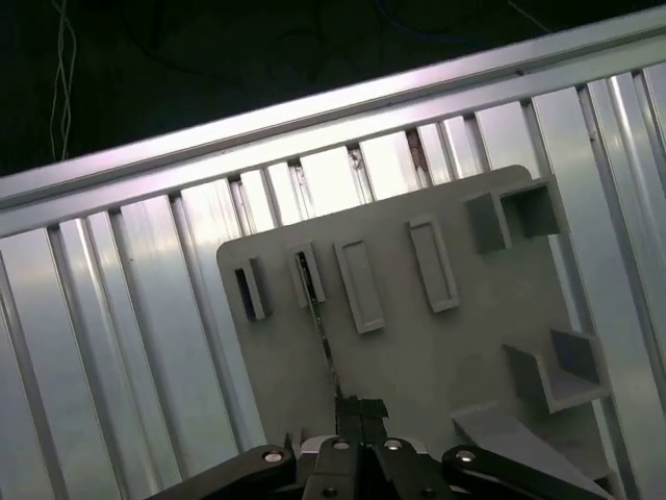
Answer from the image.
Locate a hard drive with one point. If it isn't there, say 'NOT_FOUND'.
NOT_FOUND
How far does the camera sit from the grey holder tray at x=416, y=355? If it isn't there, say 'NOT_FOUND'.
26.0 cm
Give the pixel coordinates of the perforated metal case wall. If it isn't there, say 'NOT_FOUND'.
NOT_FOUND
